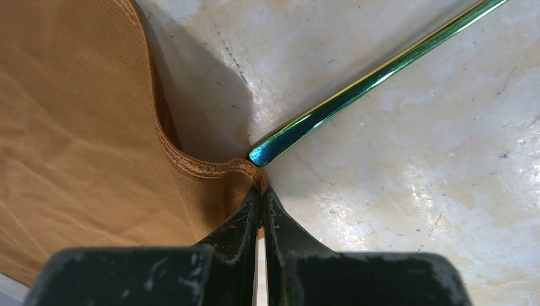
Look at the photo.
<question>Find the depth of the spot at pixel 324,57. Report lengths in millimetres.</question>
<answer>I'd say 99 millimetres.</answer>
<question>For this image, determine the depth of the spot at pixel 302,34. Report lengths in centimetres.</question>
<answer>The spot at pixel 302,34 sits about 9.6 centimetres away.</answer>
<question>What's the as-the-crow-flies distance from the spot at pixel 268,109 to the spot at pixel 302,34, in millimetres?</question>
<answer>34 millimetres or so.</answer>
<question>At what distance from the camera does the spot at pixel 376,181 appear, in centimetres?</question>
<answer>Looks like 12.8 centimetres.</answer>
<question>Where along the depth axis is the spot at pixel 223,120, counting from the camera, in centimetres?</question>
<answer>12.7 centimetres from the camera.</answer>
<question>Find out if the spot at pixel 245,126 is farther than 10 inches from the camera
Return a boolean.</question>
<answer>false</answer>
